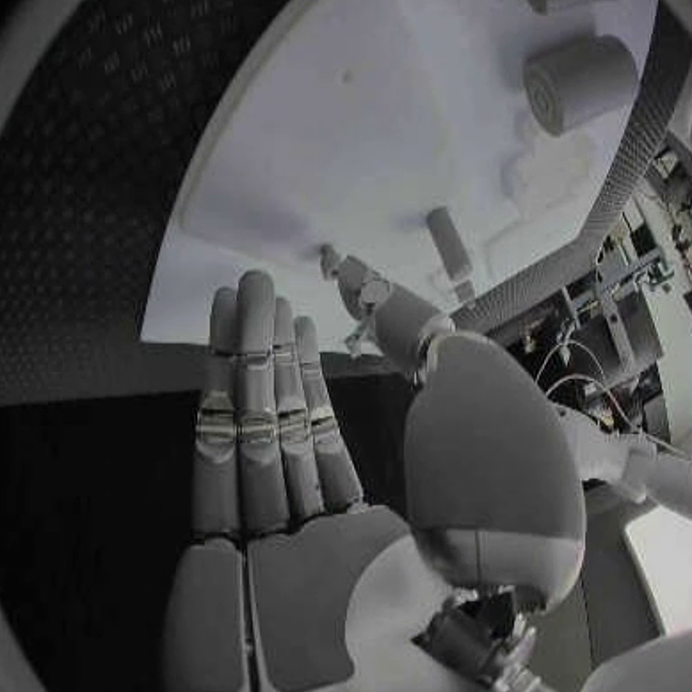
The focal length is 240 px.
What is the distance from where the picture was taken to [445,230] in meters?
0.132

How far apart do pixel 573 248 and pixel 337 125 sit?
0.466 m

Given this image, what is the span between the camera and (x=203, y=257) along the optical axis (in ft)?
0.387

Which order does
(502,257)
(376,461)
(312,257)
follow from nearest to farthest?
(312,257)
(502,257)
(376,461)

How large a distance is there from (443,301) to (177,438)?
38.1 centimetres

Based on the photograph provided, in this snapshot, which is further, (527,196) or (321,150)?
(527,196)

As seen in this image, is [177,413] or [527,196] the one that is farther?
[177,413]

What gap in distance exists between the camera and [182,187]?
8.9cm

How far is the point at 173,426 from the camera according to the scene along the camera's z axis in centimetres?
25.3

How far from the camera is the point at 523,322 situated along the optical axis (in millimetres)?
1246

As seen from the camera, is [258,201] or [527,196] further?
[527,196]

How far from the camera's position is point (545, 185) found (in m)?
0.142

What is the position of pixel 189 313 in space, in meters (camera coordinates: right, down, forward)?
(-0.114, -0.020, 0.153)

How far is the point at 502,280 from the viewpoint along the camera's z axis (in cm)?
31.5

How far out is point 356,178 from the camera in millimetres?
107

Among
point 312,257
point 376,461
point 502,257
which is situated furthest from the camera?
point 376,461

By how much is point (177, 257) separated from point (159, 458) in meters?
0.227

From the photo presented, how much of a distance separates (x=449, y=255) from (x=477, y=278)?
0.190 m

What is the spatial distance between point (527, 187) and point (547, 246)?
0.169 m

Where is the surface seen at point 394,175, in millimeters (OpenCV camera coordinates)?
(23, -71, 110)

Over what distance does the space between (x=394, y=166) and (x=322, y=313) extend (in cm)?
13.6

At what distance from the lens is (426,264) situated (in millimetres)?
205

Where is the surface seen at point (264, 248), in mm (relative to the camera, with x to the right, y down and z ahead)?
(-46, -44, 127)
